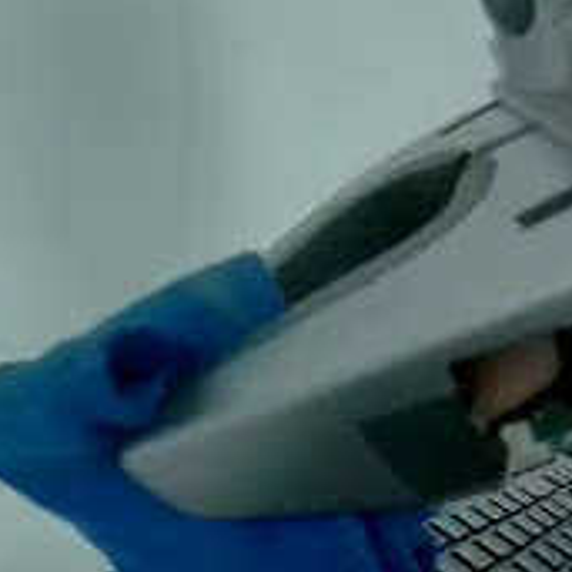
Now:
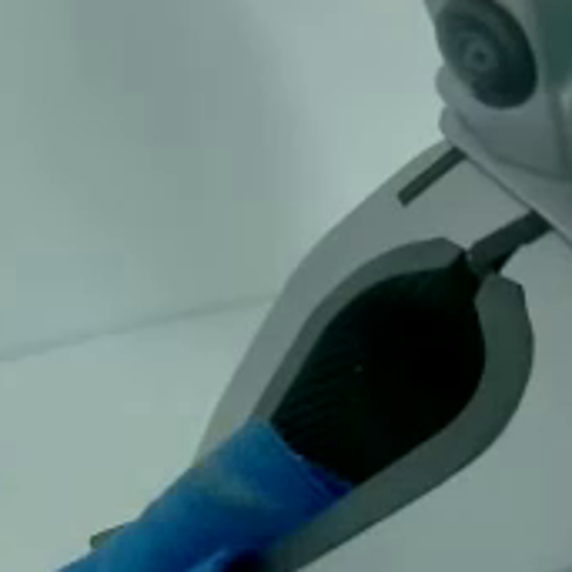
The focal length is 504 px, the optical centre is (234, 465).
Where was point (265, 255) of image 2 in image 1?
hidden
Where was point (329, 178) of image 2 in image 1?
hidden
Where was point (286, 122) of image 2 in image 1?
[280, 172]
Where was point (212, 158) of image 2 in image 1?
[202, 193]
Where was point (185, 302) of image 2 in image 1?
hidden
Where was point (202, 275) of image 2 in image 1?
hidden
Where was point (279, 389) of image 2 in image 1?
moved
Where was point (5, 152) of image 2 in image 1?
out of view
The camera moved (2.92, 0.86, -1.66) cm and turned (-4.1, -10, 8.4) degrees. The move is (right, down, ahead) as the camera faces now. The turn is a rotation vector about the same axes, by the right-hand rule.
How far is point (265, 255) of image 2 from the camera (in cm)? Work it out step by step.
In image 1: hidden, so can't triangulate
Depth ≈ 55.4 cm
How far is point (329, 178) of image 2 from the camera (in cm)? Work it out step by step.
In image 1: hidden, so can't triangulate
Depth ≈ 55.0 cm
